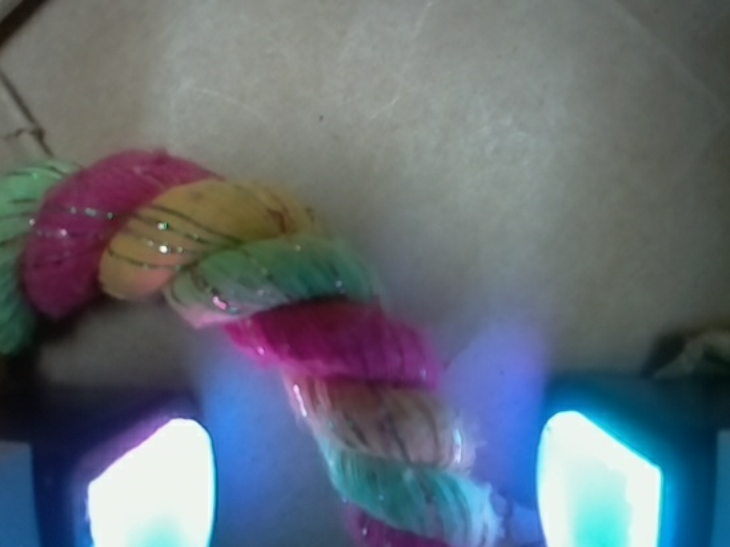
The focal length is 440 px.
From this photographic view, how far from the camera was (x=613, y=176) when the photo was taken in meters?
0.06

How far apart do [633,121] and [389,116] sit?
0.04 meters

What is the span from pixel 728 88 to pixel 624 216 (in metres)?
0.03

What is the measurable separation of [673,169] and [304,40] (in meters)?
0.06

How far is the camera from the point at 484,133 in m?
0.06

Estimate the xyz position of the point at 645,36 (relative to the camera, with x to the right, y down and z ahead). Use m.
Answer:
(0.040, -0.034, 0.059)

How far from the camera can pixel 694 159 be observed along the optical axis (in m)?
0.06

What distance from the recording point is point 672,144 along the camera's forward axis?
6.1 centimetres

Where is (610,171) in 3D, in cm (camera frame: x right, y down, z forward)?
(3.5, -1.4, 6.1)

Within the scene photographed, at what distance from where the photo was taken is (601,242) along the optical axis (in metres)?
0.06

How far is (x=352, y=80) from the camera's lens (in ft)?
0.19

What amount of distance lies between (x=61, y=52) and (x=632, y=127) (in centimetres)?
8.1

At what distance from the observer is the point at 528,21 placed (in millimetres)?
58

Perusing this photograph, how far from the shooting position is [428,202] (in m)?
0.06

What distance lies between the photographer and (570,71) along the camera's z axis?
0.06 m

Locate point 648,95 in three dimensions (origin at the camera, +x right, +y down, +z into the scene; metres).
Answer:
(0.040, -0.025, 0.060)
